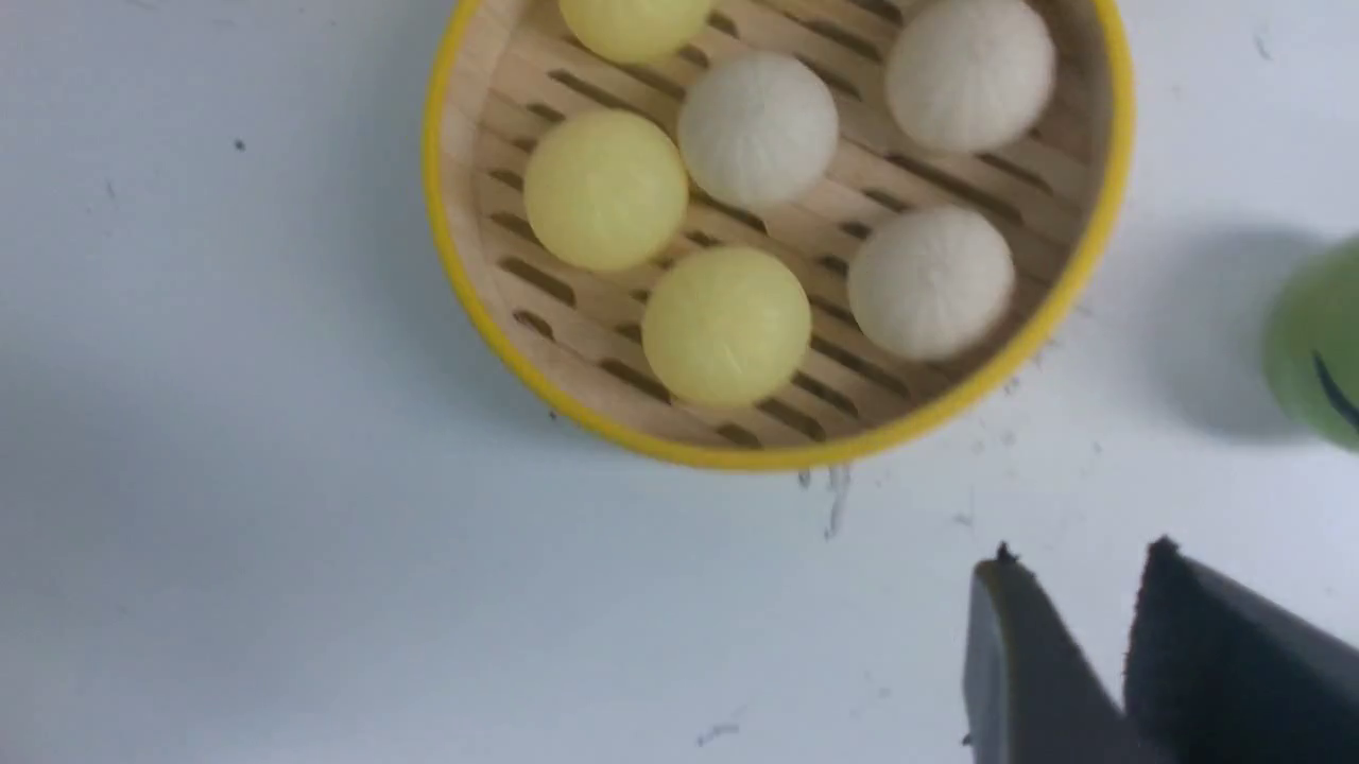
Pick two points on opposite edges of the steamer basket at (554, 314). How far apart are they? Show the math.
True size ≈ 20.9 cm
Opposite edges: (434, 235), (1108, 235)
Apparent size = 1108 - 434 = 674 px
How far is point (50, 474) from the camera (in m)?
0.411
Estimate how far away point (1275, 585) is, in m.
0.326
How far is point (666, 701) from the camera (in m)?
0.360
